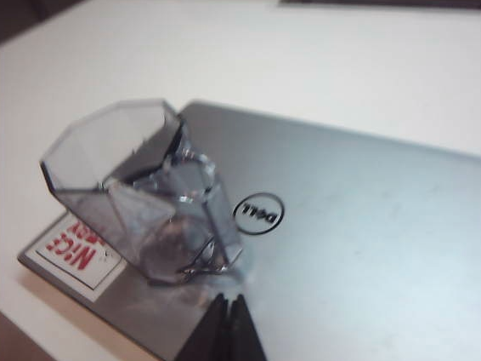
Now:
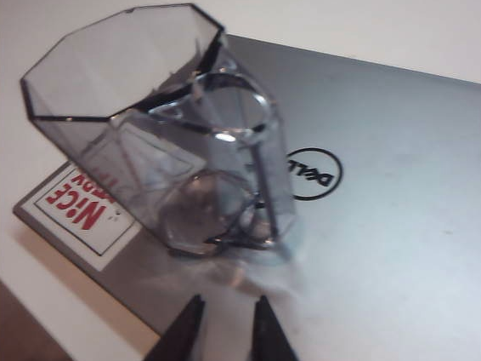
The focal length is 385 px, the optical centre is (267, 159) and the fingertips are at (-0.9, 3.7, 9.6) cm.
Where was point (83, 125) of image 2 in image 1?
[86, 194]
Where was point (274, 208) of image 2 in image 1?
[222, 243]
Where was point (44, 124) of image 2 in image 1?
[59, 194]
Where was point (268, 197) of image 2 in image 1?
[218, 235]
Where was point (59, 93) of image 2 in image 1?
[67, 169]
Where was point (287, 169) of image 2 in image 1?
[241, 212]
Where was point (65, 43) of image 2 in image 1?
[73, 137]
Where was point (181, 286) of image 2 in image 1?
[159, 308]
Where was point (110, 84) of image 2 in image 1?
[103, 158]
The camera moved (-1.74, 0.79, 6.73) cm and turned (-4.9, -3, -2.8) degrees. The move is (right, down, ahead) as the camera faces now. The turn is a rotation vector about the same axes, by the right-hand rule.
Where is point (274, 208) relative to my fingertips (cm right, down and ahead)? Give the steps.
Match in image 1: (222, 243)
Lens distortion: small
Without the rotation = (222, 243) rotated by (4.9, 3, 2.8) degrees = (240, 207)
Shift in x = 240 − 274 = -34 px
Pixels from centre = 240 − 267 = -27 px
Depth = (focal length × move right − pixels from centre × move ahead) / shift = (385 × (-1.74) − (-27) × 6.73) / (-34) = (-669.9 − (-181.71)) / (-34) = -488.19 / (-34) = 14.4 cm
Right of the camera = (x − centre x) × depth / focal length = (274 − 267) × 14.4 / 385 = 0.3 cm
Down from the camera = (y − centre y) × depth / focal length = (208 − 159) × 14.4 / 385 = 1.8 cm
From the fingertips = (right, down, depth) − fingertips = (0.3, 1.8, 14.4) − (-0.9, 3.7, 9.6) = (1.2, -1.9, 4.8) cm
Would closing now pinch that exact spot? no
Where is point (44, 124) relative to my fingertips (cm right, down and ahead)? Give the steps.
Match in image 1: (59, 194)
Lens distortion: small
Without the rotation = (59, 194) rotated by (4.9, 3, 2.8) degrees = (84, 151)
Shift in x = 84 − 44 = 40 px
Pixels from centre = 84 − 267 = -183 px
Depth = (focal length × move right − pixels from centre × move ahead) / shift = (385 × (-1.74) − (-183) × 6.73) / 40 = (-669.9 − (-1231.59)) / 40 = 561.69 / 40 = 14.0 cm
Right of the camera = (x − centre x) × depth / focal length = (44 − 267) × 14.0 / 385 = -8.1 cm
Down from the camera = (y − centre y) × depth / focal length = (124 − 159) × 14.0 / 385 = -1.3 cm
From the fingertips = (right, down, depth) − fingertips = (-8.1, -1.3, 14.0) − (-0.9, 3.7, 9.6) = (-7.2, -5.0, 4.4) cm
Would closing now pinch that exact spot? no
